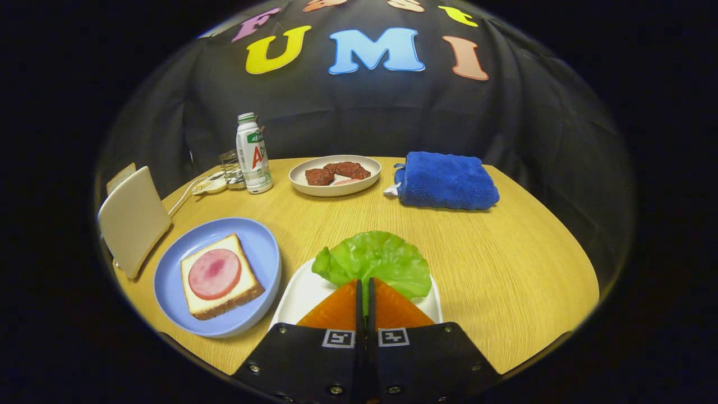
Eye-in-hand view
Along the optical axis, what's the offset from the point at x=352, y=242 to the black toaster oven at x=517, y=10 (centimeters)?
Not visible
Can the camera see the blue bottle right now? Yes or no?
No
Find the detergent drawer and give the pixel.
No detergent drawer in this image
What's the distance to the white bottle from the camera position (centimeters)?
32.3
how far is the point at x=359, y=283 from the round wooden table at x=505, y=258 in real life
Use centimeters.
21.5
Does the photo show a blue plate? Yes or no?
Yes
